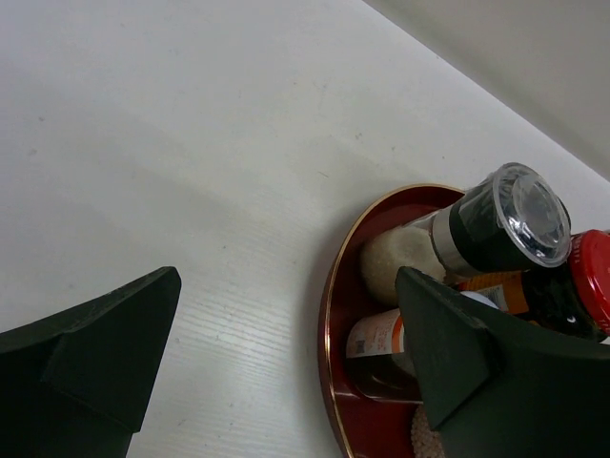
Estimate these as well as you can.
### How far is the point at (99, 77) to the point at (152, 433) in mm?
236

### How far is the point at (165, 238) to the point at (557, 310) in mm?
246

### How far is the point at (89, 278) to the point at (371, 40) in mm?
389

